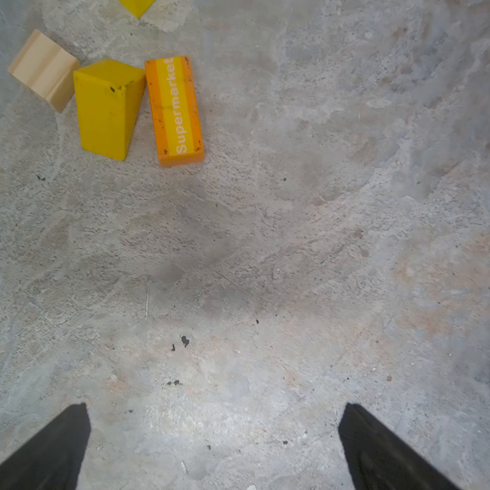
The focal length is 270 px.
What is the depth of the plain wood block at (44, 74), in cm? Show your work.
True span ≈ 3.0 cm
Edges: (32, 91), (63, 49)
Span in pixels = √((63 − 32)² + (91 − 49)²) = 52 px
Depth = focal length × true span ÷ span in pixels = 270 × 3.0 ÷ 52 = 15.6 cm
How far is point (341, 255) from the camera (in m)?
0.187
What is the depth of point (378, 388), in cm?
18.8
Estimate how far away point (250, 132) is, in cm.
18.5
